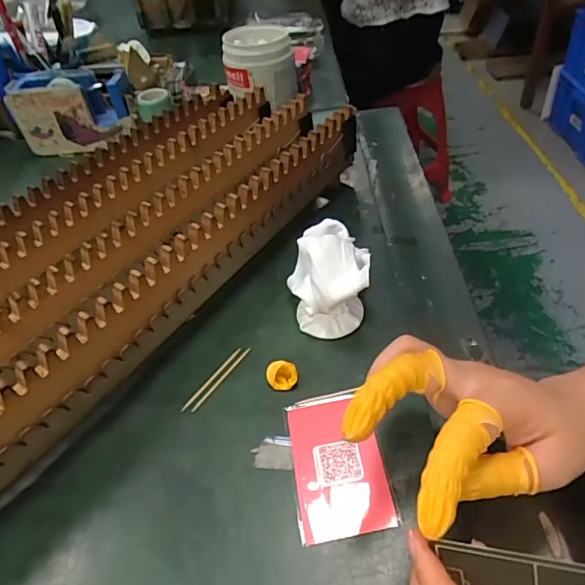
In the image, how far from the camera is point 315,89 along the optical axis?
77.2cm

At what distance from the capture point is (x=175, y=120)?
20.15 inches

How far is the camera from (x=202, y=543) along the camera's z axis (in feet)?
0.935

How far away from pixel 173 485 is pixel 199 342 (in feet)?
0.370

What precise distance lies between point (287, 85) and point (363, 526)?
579mm

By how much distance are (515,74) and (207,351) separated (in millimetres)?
2307

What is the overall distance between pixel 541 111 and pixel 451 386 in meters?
2.284

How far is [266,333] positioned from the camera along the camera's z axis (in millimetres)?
387

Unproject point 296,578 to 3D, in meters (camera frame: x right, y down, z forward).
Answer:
(0.003, 0.153, 0.264)

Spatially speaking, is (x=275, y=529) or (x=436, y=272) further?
(x=436, y=272)

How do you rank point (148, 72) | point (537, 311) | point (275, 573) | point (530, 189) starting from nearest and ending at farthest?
point (275, 573) → point (148, 72) → point (537, 311) → point (530, 189)

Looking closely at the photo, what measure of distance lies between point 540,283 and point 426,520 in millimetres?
1391

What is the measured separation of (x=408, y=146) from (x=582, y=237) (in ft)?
4.057

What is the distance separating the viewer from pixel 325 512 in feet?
0.935

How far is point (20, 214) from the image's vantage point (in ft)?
1.377

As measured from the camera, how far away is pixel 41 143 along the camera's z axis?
0.604m

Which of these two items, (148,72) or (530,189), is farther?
(530,189)

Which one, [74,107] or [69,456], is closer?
[69,456]

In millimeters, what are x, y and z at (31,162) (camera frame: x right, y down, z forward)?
(-319, -160, 612)

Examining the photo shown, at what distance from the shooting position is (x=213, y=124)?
1.610 feet

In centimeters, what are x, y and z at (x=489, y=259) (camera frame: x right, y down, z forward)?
(62.7, -10.4, 148.7)

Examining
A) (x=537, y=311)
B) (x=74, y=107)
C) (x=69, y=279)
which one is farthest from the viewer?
(x=537, y=311)

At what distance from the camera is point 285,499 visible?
29.5 centimetres
